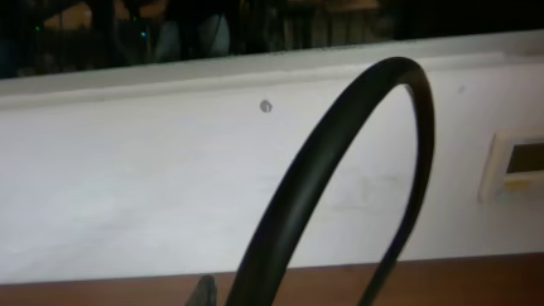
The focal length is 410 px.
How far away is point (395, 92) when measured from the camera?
600 millimetres

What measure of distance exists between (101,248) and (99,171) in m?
0.169

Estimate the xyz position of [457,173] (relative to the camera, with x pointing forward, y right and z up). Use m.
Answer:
(0.684, 0.293, -0.033)

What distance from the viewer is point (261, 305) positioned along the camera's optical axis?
0.242 ft

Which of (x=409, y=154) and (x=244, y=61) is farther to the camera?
(x=409, y=154)

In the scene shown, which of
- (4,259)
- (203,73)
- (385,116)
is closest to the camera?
(203,73)

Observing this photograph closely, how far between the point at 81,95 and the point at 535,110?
0.659 metres

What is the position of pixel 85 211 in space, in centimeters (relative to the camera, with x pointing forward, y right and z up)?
(67.0, -31.8, -10.0)

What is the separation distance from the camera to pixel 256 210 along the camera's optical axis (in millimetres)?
694

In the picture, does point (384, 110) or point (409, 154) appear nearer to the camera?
point (384, 110)

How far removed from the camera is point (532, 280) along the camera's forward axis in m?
0.741

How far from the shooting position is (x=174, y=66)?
0.608 meters

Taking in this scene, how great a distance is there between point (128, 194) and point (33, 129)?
17.6 cm

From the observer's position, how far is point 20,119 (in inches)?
22.58

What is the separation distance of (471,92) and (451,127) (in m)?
0.057

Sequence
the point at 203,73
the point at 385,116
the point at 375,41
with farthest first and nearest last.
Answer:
1. the point at 375,41
2. the point at 385,116
3. the point at 203,73

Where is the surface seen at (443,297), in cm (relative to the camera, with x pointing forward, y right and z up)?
(71.2, 28.3, -24.0)

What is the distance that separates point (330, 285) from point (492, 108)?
38.7cm

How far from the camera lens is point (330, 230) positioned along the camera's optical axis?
73.1cm

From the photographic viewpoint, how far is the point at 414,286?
2.406 feet

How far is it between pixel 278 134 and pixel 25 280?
1.861 feet

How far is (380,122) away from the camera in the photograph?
62.4 centimetres

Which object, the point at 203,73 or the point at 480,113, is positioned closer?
the point at 203,73
